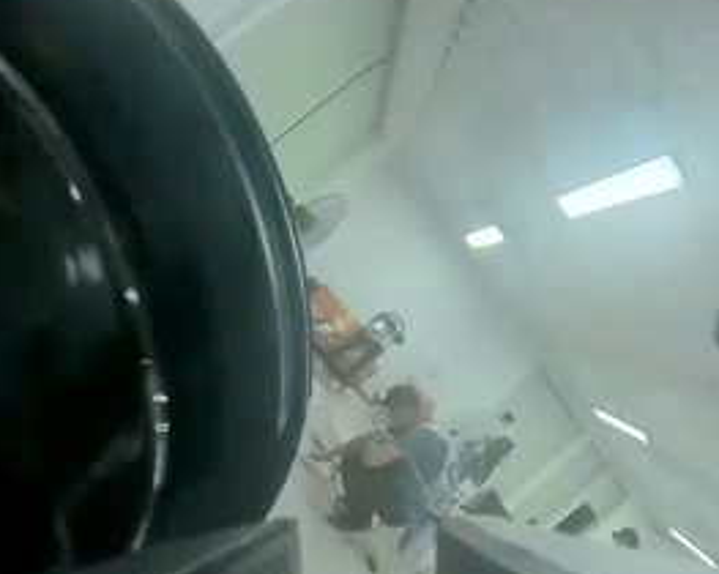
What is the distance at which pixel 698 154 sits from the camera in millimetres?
1920

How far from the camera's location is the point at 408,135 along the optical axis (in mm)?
5767

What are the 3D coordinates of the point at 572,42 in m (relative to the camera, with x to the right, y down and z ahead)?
(1.306, -1.551, 2.225)

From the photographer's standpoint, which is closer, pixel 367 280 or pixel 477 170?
pixel 477 170

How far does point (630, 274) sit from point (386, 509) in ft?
9.615

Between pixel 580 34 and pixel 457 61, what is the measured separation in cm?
154.0

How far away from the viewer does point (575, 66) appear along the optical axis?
2.355 meters

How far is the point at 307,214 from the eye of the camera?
3.670m

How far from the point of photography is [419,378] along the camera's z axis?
6176mm

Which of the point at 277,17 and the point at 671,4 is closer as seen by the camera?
the point at 671,4

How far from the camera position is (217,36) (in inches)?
64.57

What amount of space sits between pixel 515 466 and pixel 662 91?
6.005m

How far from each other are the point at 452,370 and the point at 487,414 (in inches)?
38.04

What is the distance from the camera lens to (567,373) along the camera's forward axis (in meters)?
6.099

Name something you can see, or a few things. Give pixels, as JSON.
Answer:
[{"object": "door", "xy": [17, 288]}]

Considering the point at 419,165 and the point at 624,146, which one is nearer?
the point at 624,146

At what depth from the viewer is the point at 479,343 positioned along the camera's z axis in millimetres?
6236

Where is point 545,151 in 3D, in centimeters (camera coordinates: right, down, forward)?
(159.0, -119.1, 332.4)
